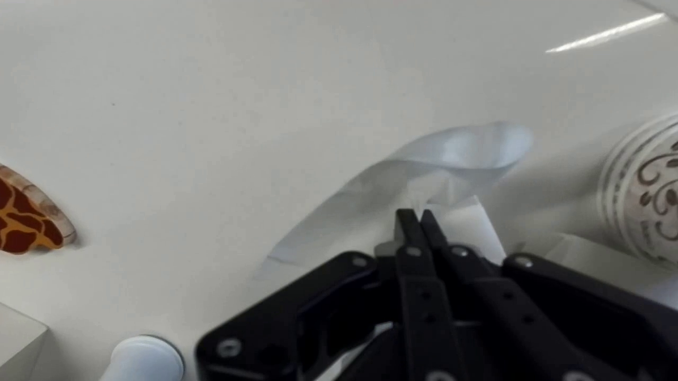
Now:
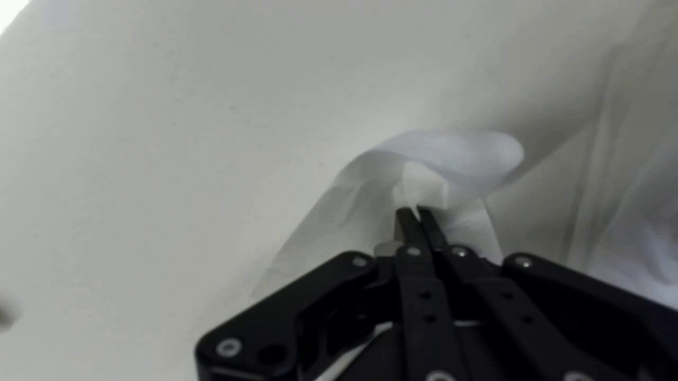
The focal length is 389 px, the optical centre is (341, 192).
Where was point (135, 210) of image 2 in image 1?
[186, 218]
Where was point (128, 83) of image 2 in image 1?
[218, 146]
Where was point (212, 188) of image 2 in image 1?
[239, 225]
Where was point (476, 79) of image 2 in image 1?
hidden
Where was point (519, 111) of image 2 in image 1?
hidden
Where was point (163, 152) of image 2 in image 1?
[220, 192]
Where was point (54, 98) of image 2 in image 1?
[171, 136]
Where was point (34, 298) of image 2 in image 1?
[98, 242]
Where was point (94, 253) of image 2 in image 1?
[148, 231]
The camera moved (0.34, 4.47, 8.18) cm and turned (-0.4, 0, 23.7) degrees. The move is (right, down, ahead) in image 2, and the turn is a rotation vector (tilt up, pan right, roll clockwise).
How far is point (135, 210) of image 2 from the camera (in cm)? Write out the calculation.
Same point in image 1: (186, 218)
Lens distortion: small
Without the rotation = (186, 218) rotated by (0.4, 0, -23.7) degrees = (209, 275)
Disparity in x = 209 - 135 = 74 px
Pixels from centre = 209 - 341 = -132 px
Depth = (focal length * move right - pixels from centre * move ahead) / disparity = (389 * 0.34 - (-132) * 8.18) / 74 = (132.26 - (-1079.76)) / 74 = 1212.02 / 74 = 16.4 cm
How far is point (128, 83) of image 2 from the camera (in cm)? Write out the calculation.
Same point in image 1: (218, 146)
Lens distortion: small
Without the rotation = (218, 146) rotated by (0.4, 0, -23.7) degrees = (209, 197)
Disparity in y = 197 - 83 = 114 px
Pixels from centre = 197 - 192 = 5 px
Depth = (focal length * move down - pixels from centre * move ahead) / disparity = (389 * 4.47 - 5 * 8.18) / 114 = (1738.83 - 40.9) / 114 = 1697.93 / 114 = 14.9 cm
